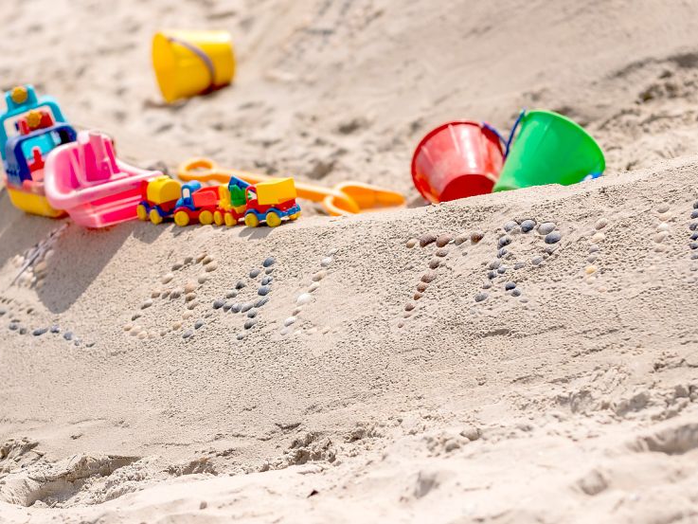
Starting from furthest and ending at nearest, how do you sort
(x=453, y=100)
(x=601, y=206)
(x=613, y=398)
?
(x=453, y=100)
(x=601, y=206)
(x=613, y=398)

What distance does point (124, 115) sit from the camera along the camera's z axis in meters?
6.96

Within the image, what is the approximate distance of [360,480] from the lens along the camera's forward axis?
265cm

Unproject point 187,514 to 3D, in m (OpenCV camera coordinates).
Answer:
(-0.40, 0.62, 2.63)

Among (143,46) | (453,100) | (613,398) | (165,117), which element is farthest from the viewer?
(143,46)

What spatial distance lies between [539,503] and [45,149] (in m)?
3.18

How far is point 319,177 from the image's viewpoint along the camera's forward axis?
5.30 m

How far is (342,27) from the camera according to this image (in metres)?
6.78

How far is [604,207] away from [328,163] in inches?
89.5

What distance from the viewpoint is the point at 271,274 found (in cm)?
371

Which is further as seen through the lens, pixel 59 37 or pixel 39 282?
pixel 59 37

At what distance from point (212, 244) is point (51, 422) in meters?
0.88

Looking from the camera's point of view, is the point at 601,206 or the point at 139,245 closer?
the point at 601,206

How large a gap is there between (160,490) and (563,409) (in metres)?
1.09

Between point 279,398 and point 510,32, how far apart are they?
3261 millimetres

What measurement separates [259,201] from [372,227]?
0.48 meters

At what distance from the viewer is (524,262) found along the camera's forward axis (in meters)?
3.23

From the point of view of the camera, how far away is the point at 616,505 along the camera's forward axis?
7.26 feet

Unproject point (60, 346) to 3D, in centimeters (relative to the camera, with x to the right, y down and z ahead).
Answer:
(-105, 31, 391)

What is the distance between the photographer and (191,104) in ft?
22.6

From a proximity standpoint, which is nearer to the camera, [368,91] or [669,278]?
[669,278]

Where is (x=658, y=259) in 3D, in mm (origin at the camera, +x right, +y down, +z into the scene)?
(878, -8, 3033)

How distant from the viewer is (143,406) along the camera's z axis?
11.2ft
